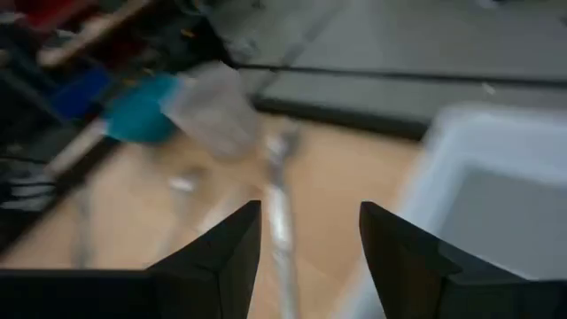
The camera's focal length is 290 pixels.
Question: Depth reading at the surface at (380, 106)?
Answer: Roughly 1.6 metres.

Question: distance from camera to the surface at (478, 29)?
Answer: 1.7 metres, roughly.

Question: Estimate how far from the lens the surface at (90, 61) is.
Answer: 2.6 metres or so.

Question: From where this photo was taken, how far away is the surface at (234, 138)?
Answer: Depth: 0.4 metres.

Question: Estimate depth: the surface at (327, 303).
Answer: Close to 0.2 metres.

